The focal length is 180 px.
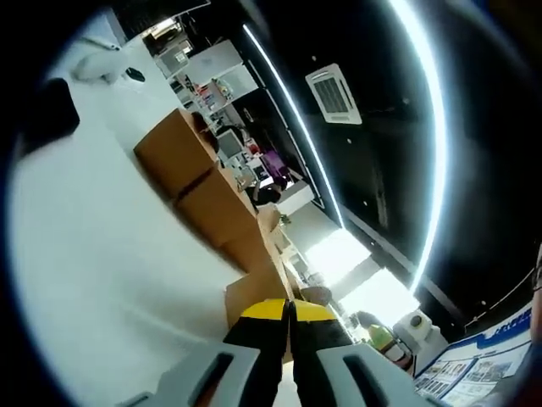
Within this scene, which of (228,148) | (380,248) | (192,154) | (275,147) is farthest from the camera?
(275,147)

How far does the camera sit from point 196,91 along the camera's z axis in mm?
2397

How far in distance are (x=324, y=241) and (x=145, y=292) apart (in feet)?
17.384

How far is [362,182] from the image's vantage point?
345.5cm

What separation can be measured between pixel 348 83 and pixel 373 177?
1.802m

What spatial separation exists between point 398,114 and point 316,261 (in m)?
4.207

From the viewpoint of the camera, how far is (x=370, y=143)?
2.437m

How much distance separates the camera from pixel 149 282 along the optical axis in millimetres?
102

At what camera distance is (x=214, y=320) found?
14.9 cm

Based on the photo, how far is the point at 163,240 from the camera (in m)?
0.152

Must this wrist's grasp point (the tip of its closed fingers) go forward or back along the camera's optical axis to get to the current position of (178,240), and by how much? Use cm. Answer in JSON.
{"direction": "forward", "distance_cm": 5.5}

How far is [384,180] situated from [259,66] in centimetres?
428.4

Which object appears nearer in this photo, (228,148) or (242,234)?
(242,234)

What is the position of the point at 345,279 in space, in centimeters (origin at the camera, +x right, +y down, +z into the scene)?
(164.3, 162.8, 438.8)

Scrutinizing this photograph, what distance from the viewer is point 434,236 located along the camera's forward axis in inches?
72.33

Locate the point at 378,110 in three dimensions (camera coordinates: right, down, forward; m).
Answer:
(1.239, -1.421, 1.811)

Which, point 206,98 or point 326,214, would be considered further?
point 326,214

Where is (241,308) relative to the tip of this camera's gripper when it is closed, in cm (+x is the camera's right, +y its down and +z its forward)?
(-4.2, 4.4, 4.3)

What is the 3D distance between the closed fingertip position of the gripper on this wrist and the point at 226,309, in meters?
0.104

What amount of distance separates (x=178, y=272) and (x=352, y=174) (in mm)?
3896

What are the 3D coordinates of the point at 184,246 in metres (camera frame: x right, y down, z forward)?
(-0.118, 0.033, 0.186)

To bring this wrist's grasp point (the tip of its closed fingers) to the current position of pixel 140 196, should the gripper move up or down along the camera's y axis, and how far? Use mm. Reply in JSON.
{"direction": "up", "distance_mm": 74}

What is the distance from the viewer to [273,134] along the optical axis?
5.877 metres

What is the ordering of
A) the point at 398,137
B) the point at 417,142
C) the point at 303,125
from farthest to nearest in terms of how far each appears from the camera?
the point at 303,125, the point at 398,137, the point at 417,142

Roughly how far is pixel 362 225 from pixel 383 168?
7.251 feet

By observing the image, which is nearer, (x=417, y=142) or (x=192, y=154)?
(x=192, y=154)

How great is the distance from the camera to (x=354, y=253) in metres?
4.741
